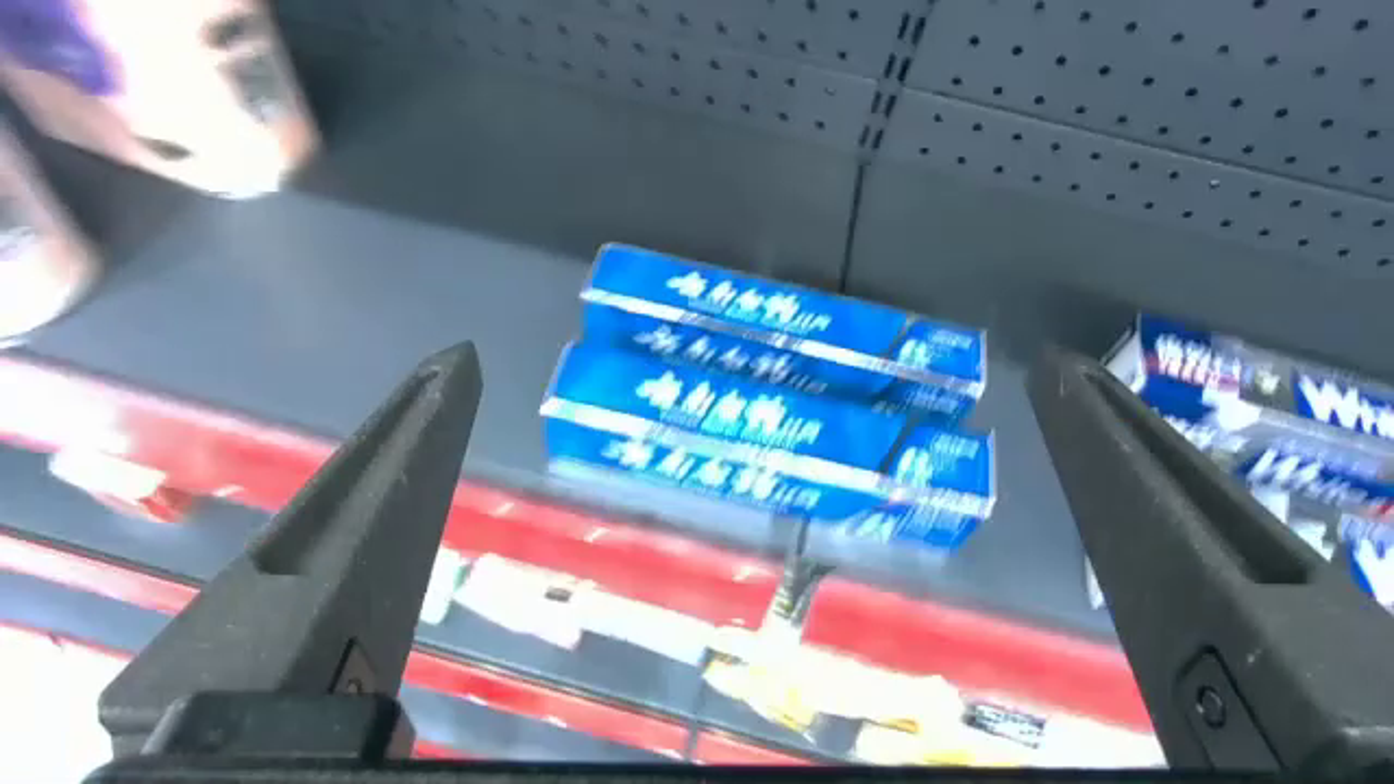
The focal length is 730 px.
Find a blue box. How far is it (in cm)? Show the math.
Position in the image: (791, 336)
Opposite edges: (585, 288), (984, 382)
Apparent span = √((984 - 585)² + (382 - 288)²) = 410 px
Actual span ≈ 17.7 cm
Depth = focal length · actual span / apparent span = 730 · 17.7 / 410 = 31.5 cm
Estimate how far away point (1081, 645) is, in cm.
28.9
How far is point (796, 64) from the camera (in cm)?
43.0
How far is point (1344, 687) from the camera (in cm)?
6.9
